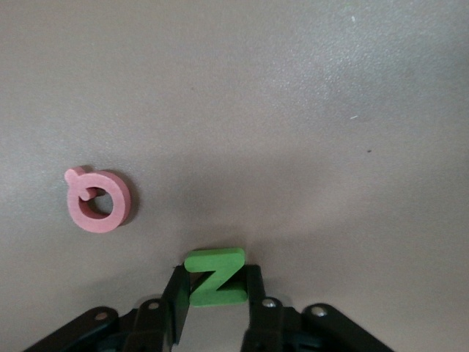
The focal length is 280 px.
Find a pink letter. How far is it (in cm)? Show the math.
Pixel: (83, 183)
Opposite edges: (67, 200), (130, 200)
Span in pixels = 130 - 67 = 63 px
True span ≈ 3.3 cm
Distance from the camera = focal length × true span / span in pixels = 280 × 3.3 / 63 = 14.7 cm
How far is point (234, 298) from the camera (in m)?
0.149
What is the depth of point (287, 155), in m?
0.145
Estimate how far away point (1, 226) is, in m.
0.163
